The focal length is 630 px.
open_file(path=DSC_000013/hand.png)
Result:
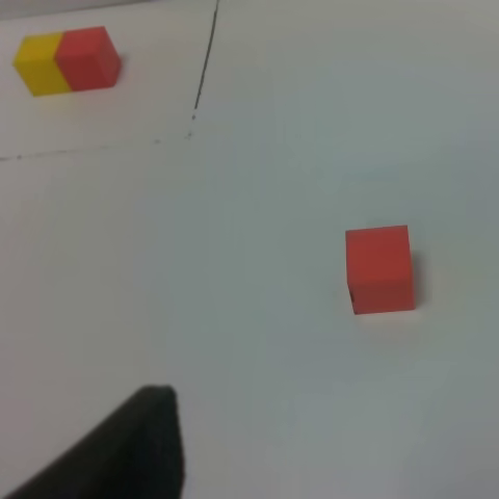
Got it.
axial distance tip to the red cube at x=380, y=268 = 9 inches
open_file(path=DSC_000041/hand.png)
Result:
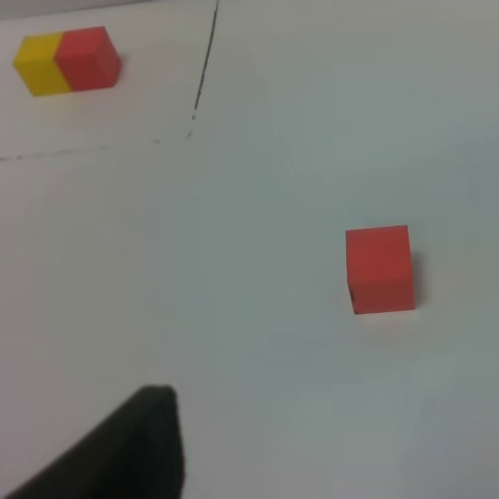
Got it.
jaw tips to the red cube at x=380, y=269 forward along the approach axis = 9 inches
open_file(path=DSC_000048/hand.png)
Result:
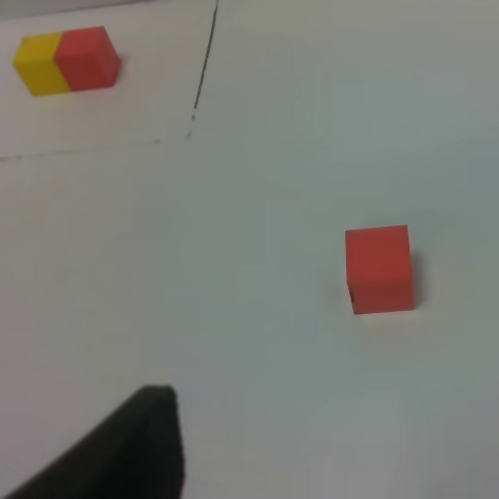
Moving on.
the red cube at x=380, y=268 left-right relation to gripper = Right
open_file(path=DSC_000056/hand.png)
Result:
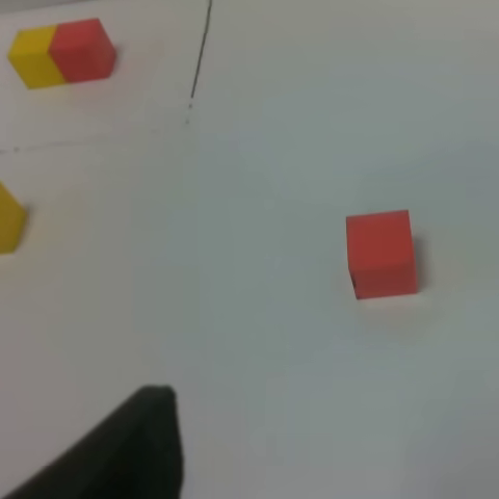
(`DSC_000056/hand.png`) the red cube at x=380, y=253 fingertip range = 10 inches
